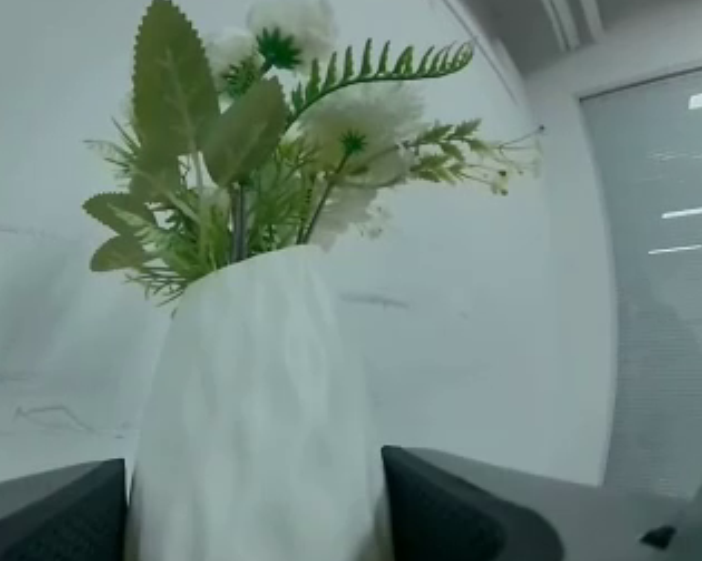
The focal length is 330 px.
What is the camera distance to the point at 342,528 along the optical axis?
0.212 ft

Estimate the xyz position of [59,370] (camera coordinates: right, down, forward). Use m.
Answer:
(-0.209, 0.068, 0.181)

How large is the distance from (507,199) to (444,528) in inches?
49.33

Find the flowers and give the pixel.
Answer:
(270, 152)

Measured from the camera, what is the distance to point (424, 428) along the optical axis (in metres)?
0.56

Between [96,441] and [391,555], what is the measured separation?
0.24 meters

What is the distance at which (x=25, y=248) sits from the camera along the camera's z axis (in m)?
0.17

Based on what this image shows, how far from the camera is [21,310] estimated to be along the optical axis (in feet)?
0.54

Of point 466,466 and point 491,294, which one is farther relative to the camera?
point 491,294

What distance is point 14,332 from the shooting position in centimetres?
15.9

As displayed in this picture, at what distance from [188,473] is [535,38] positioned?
300.7cm

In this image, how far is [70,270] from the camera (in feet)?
0.65

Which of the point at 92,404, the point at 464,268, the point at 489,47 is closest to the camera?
the point at 92,404

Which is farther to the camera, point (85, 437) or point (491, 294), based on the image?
point (491, 294)

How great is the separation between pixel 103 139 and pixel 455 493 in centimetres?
32.9

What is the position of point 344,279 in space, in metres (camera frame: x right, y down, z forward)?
(-0.008, -0.001, 0.437)

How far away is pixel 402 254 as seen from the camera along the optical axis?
0.56 meters

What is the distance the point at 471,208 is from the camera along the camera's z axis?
2.771 ft
